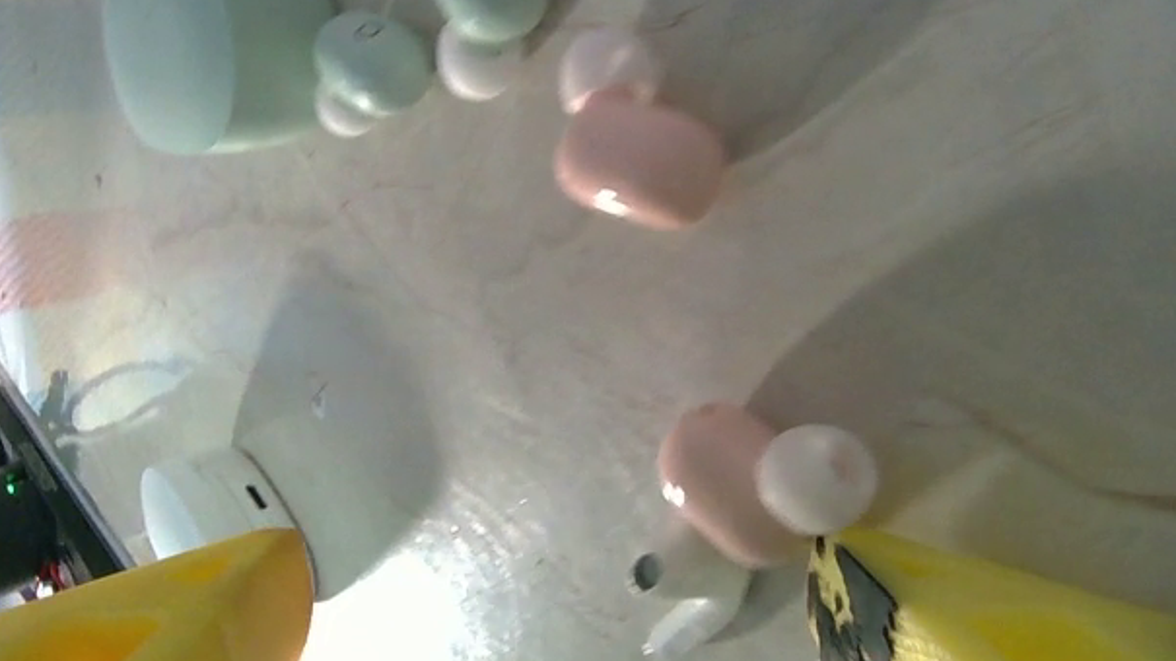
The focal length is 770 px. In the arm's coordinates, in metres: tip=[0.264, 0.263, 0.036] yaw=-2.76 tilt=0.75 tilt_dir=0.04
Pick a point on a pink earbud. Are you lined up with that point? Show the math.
Pink earbud: pixel (642, 162)
Where the gripper would land if lowered vertically: (669, 492)
Gap right in the picture ≈ 0.002 m
Gap up in the picture ≈ 0.049 m
Picture right, in the arm's axes = (cos(yaw), sin(yaw)) = (cos(-2.76), sin(-2.76)) = (-0.928, -0.372)
Picture up, in the arm's axes = (-sin(yaw), cos(yaw)) = (0.372, -0.928)
Move = gap right * picture right + gap up * picture up = 0.002 * (-0.928, -0.372) + 0.049 * (0.372, -0.928) = (0.016, -0.046) m
Goal = tip + move = (0.264, 0.263) + (0.016, -0.046) = (0.280, 0.217) m
Length of the move = sqrt(0.016^2 + (-0.046)^2) = 0.049 m
Lined up (within 0.02 m)? 0.049 >= 0.02, so no
